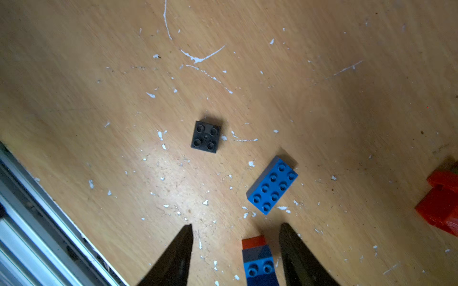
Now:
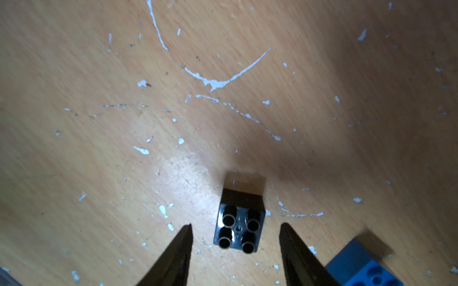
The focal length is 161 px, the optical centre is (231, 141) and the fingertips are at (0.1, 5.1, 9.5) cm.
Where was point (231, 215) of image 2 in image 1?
[201, 125]
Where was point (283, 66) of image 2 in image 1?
[233, 53]
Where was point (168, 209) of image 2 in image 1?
[163, 134]
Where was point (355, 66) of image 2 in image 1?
[269, 56]
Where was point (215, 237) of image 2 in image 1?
[191, 141]
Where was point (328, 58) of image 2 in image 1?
[256, 51]
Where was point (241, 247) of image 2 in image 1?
[206, 146]
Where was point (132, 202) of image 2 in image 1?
[140, 129]
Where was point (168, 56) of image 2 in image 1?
[172, 43]
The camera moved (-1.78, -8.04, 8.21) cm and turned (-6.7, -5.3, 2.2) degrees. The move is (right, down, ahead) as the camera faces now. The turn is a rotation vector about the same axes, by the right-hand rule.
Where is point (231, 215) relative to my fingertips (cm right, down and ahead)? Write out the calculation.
In image 1: (201, 125)
Lens distortion: small
With the camera's turn undone = (201, 125) rotated by (6.7, 5.3, -2.2) degrees = (215, 107)
Disparity in y = 107 − 215 = -108 px
Pixels from centre = 107 − 141 = -34 px
Depth = (focal length × move down − pixels from centre × move ahead) / disparity = (161 × (-8.04) − (-34) × 8.21) / (-108) = (-1294.44 − (-279.14)) / (-108) = -1015.3 / (-108) = 9.4 cm
Right of the camera ≈ 0.0 cm
Down from the camera ≈ 4.0 cm
Offset = (right, down, depth) − fingertips = (0.0, 4.0, 9.4) − (0.1, 5.1, 9.5) = (-0.1, -1.1, -0.1) cm
Between the fingers? maybe
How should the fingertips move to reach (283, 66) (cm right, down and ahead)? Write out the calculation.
In image 1: (233, 53)
Lens distortion: small, but non-square pixels can throw off triangulation
Estimated depth ≈ 10.4 cm
Right of the camera ≈ 3.3 cm
Down from the camera ≈ -4.5 cm
Offset = (right, down, depth) − fingertips = (3.3, -4.5, 10.4) − (0.1, 5.1, 9.5) = (3.2, -9.6, 0.9) cm
Between the fingers? no
